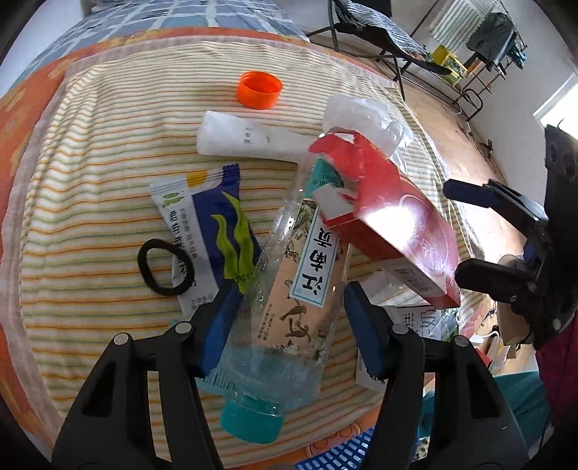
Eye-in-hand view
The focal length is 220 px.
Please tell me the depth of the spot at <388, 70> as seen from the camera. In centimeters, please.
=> 134.5 centimeters
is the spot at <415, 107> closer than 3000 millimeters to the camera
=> yes
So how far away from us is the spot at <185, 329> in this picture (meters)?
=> 0.071 meters
